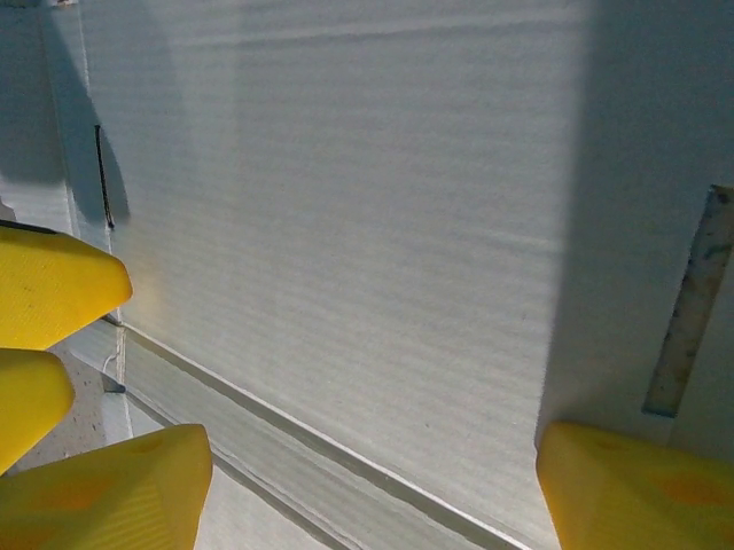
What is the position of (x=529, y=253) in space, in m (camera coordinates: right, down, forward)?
(0.031, -0.005, 0.088)

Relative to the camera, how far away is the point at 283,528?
0.162 meters

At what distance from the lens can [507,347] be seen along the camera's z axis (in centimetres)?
9.5

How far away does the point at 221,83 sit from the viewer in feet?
0.419

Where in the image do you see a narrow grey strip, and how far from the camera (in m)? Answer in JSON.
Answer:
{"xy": [688, 309], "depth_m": 0.074}

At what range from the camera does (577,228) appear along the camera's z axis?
8.1 centimetres

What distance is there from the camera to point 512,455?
0.329 ft

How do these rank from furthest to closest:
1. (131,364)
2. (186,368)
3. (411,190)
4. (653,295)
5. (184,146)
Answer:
(131,364)
(186,368)
(184,146)
(411,190)
(653,295)

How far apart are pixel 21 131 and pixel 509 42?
0.767 ft

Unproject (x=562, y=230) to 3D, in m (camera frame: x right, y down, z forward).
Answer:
(0.036, -0.009, 0.083)

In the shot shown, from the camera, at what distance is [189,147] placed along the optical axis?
143 mm

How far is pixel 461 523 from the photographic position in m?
0.113

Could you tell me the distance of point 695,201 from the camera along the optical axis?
7.0cm

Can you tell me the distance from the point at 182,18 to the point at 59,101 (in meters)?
0.095

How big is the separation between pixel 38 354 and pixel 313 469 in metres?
0.084

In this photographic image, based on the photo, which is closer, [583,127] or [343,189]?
[583,127]

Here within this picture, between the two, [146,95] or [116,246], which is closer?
[146,95]

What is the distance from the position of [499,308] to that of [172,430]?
0.070 m
